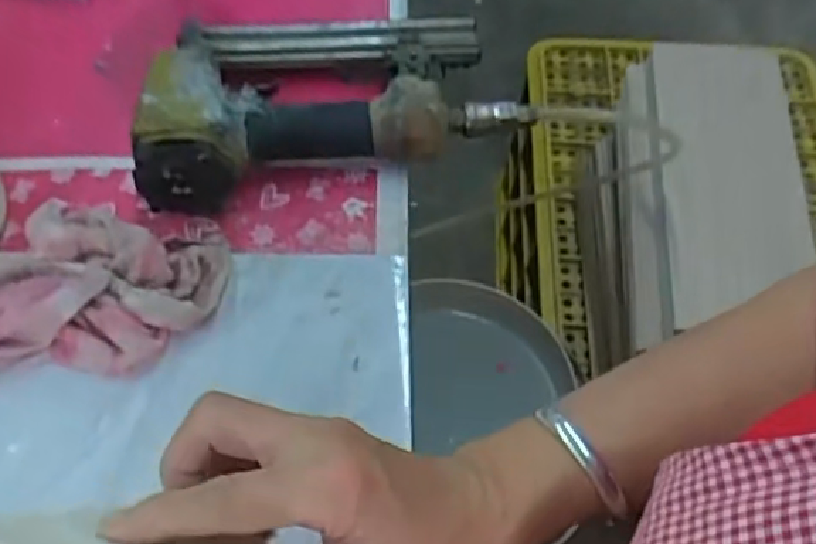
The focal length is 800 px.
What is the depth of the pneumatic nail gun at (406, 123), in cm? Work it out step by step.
Endpoints: (131, 123), (520, 113)
True span ≈ 26.1 cm
Span in pixels = √((520 − 131)² + (123 − 113)²) = 389 px
Distance = focal length × true span ÷ span in pixels = 800 × 26.1 ÷ 389 = 53.7 cm
